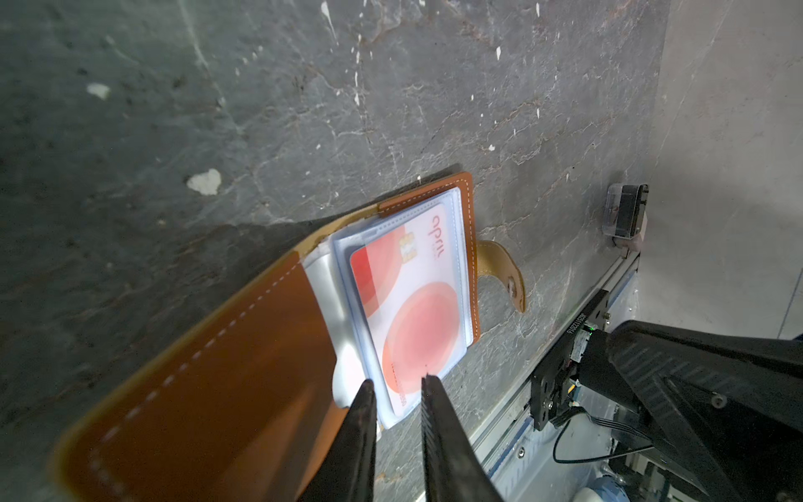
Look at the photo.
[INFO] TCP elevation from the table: 0.037m
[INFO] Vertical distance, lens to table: 0.099m
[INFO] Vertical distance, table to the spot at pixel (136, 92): 0.000m
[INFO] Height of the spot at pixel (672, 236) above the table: 0.038m
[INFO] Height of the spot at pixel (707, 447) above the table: 0.107m
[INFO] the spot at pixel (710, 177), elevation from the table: 0.068m
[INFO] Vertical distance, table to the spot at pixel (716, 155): 0.069m
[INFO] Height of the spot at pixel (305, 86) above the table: 0.000m
